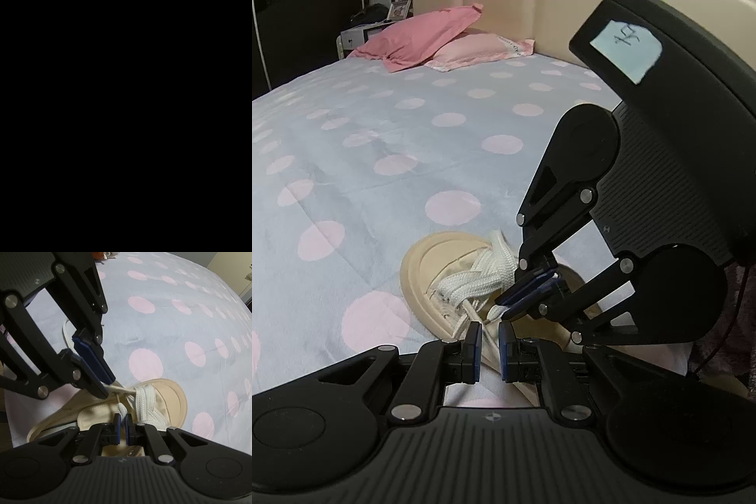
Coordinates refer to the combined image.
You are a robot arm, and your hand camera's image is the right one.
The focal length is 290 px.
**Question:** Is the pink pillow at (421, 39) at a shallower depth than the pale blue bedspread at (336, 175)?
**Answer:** No.

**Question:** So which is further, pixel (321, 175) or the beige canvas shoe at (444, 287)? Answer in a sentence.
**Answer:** Between the beige canvas shoe at (444, 287) and pixel (321, 175), the one that lies farther from the camera is pixel (321, 175).

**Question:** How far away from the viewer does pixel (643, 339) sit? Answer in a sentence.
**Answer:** The distance from the camera to pixel (643, 339) is 11.8 cm.

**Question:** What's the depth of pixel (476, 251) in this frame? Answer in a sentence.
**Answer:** Looking through the camera, pixel (476, 251) is about 25.9 cm away.

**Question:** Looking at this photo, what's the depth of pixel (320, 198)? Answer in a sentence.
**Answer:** Seen from the camera, pixel (320, 198) lies at a depth of 37.8 cm.

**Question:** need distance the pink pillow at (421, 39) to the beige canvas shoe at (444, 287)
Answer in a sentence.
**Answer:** Measured point to point, the pink pillow at (421, 39) and the beige canvas shoe at (444, 287) are 109.9 cm apart.

